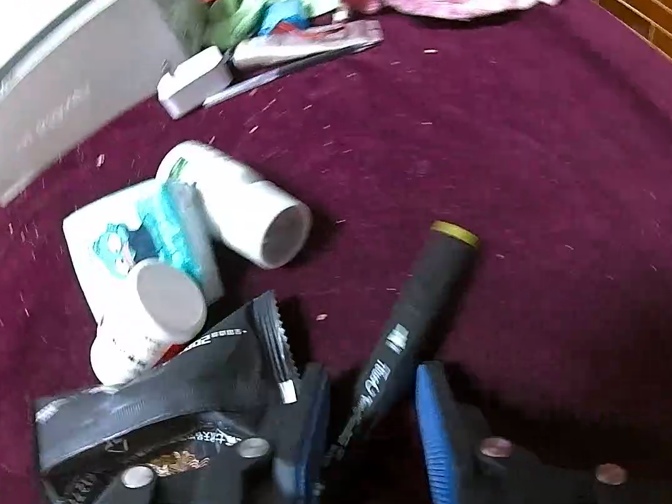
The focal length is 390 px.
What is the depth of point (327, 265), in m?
0.155
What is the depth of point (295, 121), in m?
0.202
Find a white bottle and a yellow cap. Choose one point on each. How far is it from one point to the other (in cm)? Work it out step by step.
White bottle: pixel (159, 307), depth ≈ 11.9 cm
Yellow cap: pixel (440, 226), depth ≈ 14.7 cm
Gap across the image ≈ 10.5 cm
Depth gap = 14.7 − 11.9 = 2.8 cm
Distance = √(gap across the image² + depth gap²) = √(10.5² + 2.8²) = 10.9 cm
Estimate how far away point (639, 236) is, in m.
0.131
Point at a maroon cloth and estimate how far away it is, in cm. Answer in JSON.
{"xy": [648, 316], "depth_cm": 11.7}
